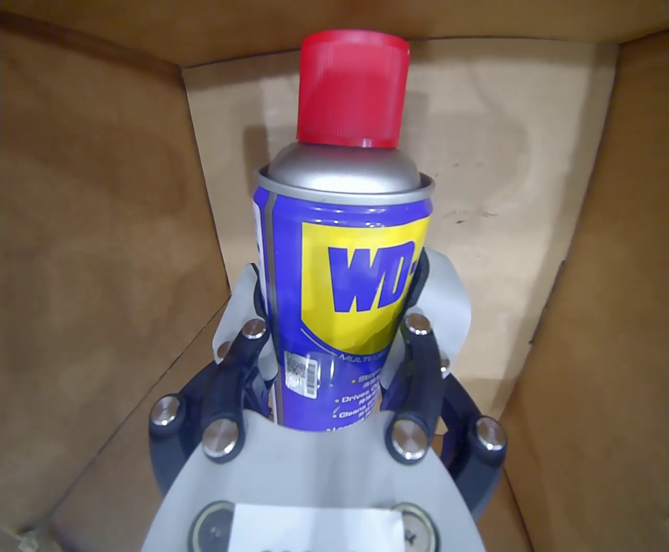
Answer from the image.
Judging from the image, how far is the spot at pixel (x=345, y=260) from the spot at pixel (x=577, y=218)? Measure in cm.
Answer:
Close to 14.7 cm.
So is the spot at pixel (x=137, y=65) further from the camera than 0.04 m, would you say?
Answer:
yes
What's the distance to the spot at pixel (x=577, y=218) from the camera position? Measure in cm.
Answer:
It's about 12.6 cm away.
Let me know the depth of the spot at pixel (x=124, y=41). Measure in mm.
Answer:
85 mm.
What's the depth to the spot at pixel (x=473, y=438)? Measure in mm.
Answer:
About 63 mm.
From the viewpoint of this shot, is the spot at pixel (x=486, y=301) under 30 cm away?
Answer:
yes
